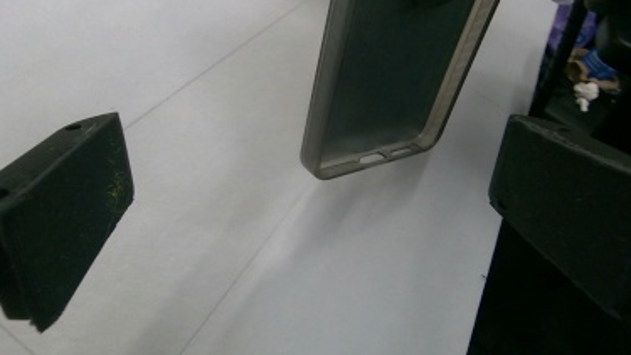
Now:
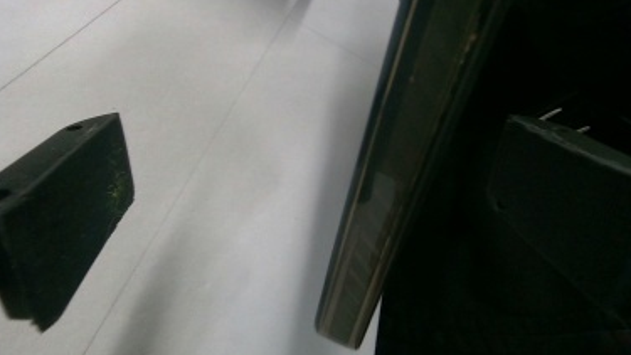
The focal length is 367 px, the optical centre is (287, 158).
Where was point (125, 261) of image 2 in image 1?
[260, 231]
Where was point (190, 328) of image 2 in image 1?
[304, 297]
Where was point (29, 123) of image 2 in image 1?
[203, 112]
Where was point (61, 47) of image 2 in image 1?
[229, 57]
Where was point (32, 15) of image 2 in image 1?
[211, 30]
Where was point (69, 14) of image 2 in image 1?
[237, 31]
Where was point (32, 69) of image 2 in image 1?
[208, 72]
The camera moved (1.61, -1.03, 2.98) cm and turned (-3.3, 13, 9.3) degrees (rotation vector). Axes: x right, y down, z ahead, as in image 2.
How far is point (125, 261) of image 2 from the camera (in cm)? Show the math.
Match in image 1: (260, 231)
Lens distortion: small
Corrected for the turn = (260, 231) rotated by (3.3, -13, -9.3) degrees = (186, 222)
Parallax in x = 186 - 125 = 61 px
Pixels from centre = 186 - 287 = -101 px
Depth = (focal length * move right - pixels from centre * move ahead) / parallax = (367 * 1.61 - (-101) * 2.98) / 61 = (590.87 - (-300.98)) / 61 = 891.85 / 61 = 14.6 cm
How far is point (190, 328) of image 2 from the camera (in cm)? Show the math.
Match in image 1: (304, 297)
Lens distortion: small
Corrected for the turn = (304, 297) rotated by (3.3, -13, -9.3) degrees = (241, 277)
Parallax in x = 241 - 190 = 51 px
Pixels from centre = 241 - 287 = -46 px
Depth = (focal length * move right - pixels from centre * move ahead) / parallax = (367 * 1.61 - (-46) * 2.98) / 51 = (590.87 - (-137.08)) / 51 = 727.95 / 51 = 14.3 cm
